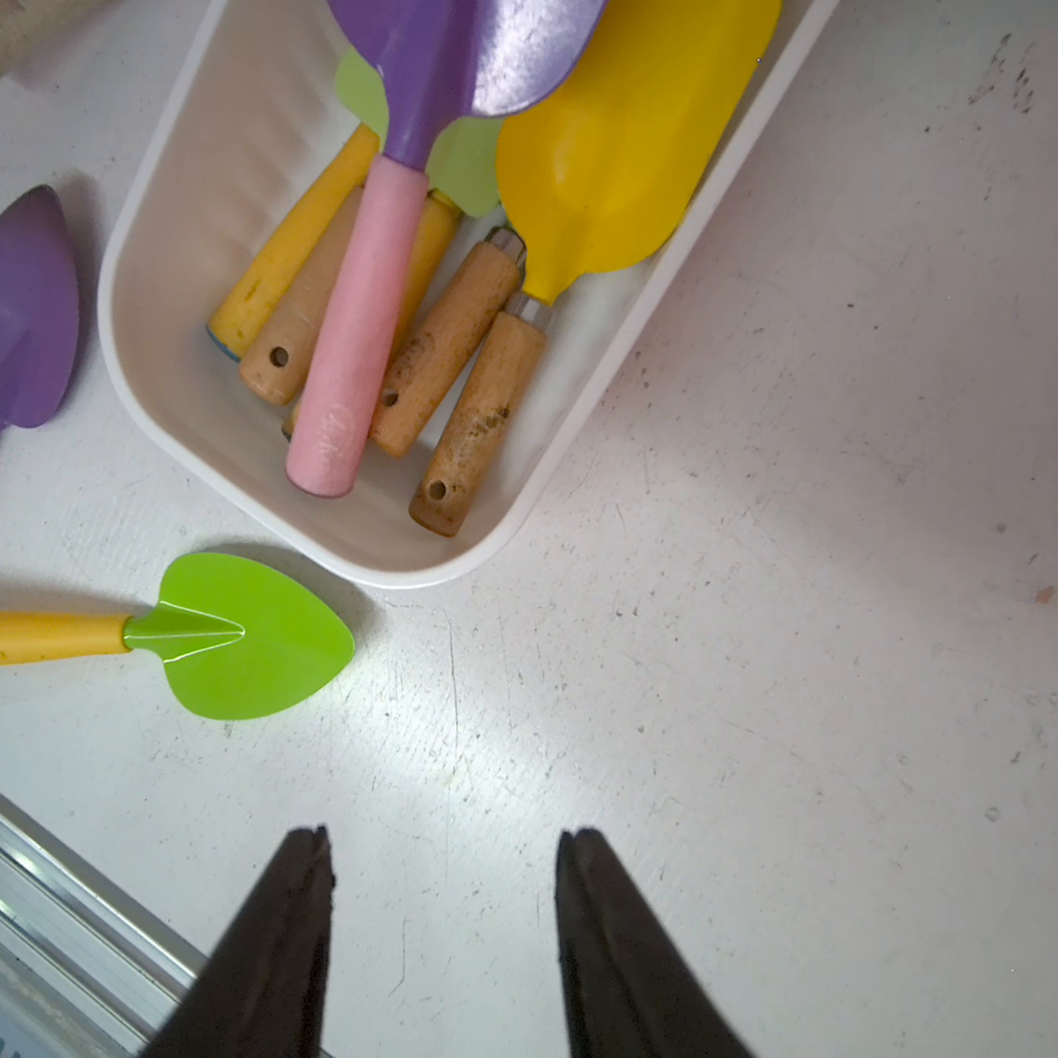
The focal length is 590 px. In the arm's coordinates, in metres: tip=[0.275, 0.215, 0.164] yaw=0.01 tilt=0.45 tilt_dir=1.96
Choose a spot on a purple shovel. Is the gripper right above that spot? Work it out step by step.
Purple shovel: pixel (17, 295)
Where the gripper would land: (523, 640)
Error right in the image ~ -0.232 m
Error up in the image ~ 0.140 m
Image right, in the arm's axes = (cos(yaw), sin(yaw)) = (cos(0.01), sin(0.01)) = (1.000, 0.010)
Image up, in the arm's axes = (-sin(yaw), cos(yaw)) = (-0.010, 1.000)
Move = error right * image right + error up * image up = -0.232 * (1.000, 0.010) + 0.140 * (-0.010, 1.000) = (-0.233, 0.138) m
New position = tip + move = (0.275, 0.215) + (-0.233, 0.138) = (0.042, 0.353) m
Length of the move = sqrt((-0.233)**2 + 0.138**2) = 0.271 m
Lined up (within 0.02 m)? 0.271 >= 0.02, so no
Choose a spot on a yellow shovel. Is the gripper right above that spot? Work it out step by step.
Yellow shovel: pixel (604, 156)
Where the gripper would land: (523, 640)
Error right in the image ~ 0.028 m
Error up in the image ~ 0.167 m
Image right, in the arm's axes = (cos(yaw), sin(yaw)) = (cos(0.01), sin(0.01)) = (1.000, 0.010)
Image up, in the arm's axes = (-sin(yaw), cos(yaw)) = (-0.010, 1.000)
Move = error right * image right + error up * image up = 0.028 * (1.000, 0.010) + 0.167 * (-0.010, 1.000) = (0.026, 0.167) m
New position = tip + move = (0.275, 0.215) + (0.026, 0.167) = (0.301, 0.382) m
Length of the move = sqrt(0.026**2 + 0.167**2) = 0.169 m
Lined up (within 0.02 m)? 0.169 >= 0.02, so no
